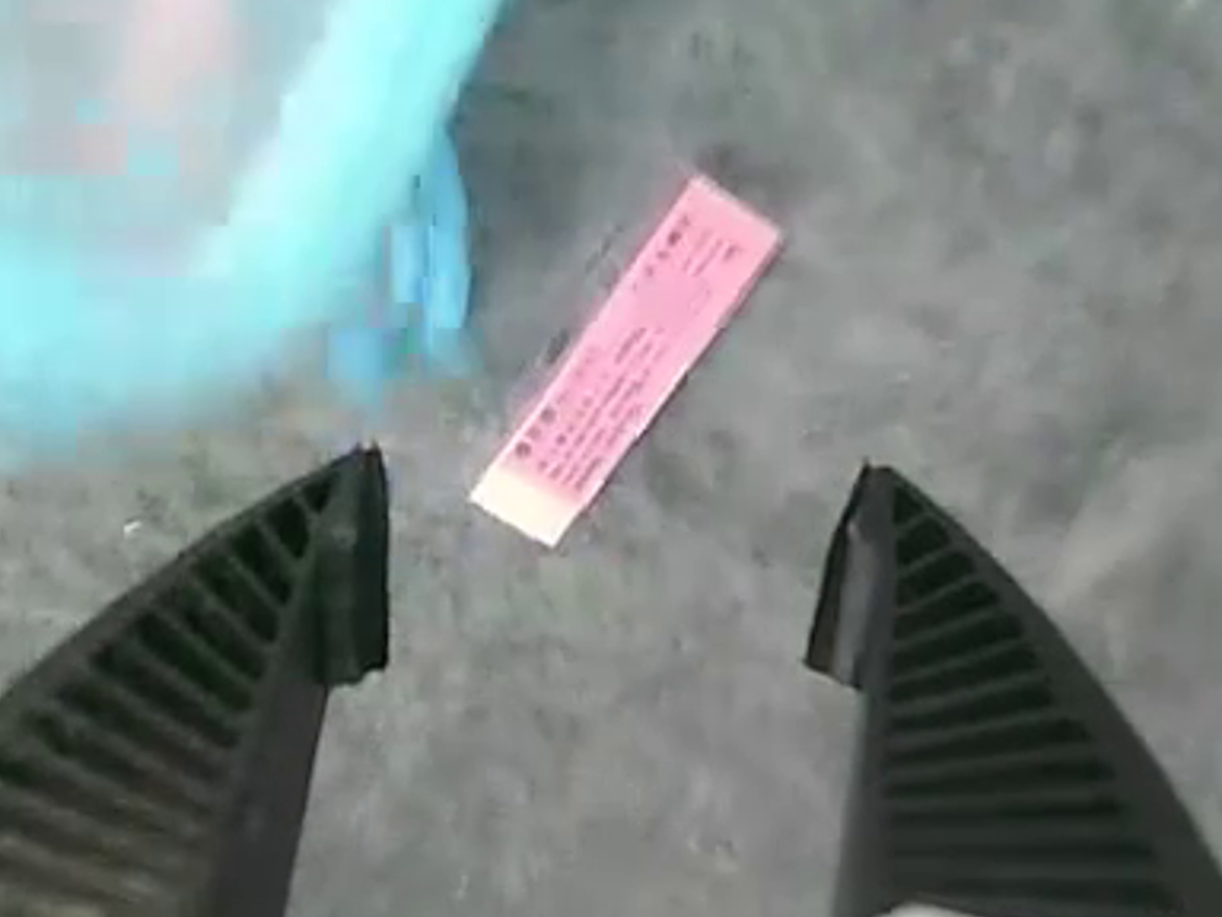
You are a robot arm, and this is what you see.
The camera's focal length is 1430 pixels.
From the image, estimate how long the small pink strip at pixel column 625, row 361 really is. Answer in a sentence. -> Based on the photo, the length of the small pink strip at pixel column 625, row 361 is estimated at 6.0 centimeters.
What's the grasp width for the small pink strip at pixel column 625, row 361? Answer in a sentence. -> To grasp the small pink strip at pixel column 625, row 361, the gripper must open about 1.7 centimeters.
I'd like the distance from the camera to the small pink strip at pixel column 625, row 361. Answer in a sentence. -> In camera coordinates, the small pink strip at pixel column 625, row 361 has a depth of 21.0 centimeters.
